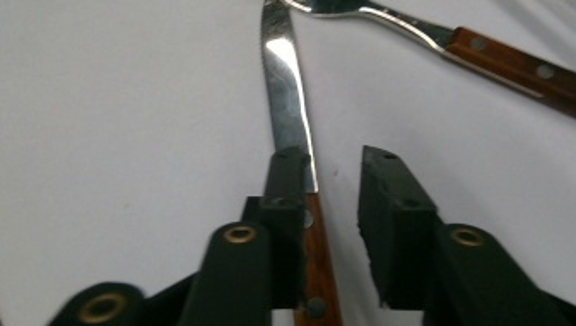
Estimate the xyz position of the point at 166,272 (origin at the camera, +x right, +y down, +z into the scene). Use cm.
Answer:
(-4.2, 3.8, 13.0)

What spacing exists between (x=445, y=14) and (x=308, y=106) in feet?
0.249

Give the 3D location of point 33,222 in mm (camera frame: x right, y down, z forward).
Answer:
(-93, 22, 138)

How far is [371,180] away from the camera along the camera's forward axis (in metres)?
0.087

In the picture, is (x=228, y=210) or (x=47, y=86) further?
(x=47, y=86)

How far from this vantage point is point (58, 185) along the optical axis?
14.3cm

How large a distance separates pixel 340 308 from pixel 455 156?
7.0cm

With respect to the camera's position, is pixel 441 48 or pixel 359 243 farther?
pixel 441 48

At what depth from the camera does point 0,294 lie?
5.14 inches

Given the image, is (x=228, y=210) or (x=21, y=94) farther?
(x=21, y=94)

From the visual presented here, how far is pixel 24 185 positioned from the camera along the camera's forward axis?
5.65 inches

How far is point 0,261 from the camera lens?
0.134 metres

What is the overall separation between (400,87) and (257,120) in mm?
59

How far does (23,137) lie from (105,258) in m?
0.064

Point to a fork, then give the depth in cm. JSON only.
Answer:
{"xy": [412, 16], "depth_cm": 16.0}

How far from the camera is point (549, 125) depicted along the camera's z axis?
14.1 centimetres

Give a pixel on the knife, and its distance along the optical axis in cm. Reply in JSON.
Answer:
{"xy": [288, 87], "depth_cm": 15.1}

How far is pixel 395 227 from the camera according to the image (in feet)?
0.237

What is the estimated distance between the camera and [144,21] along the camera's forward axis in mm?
167
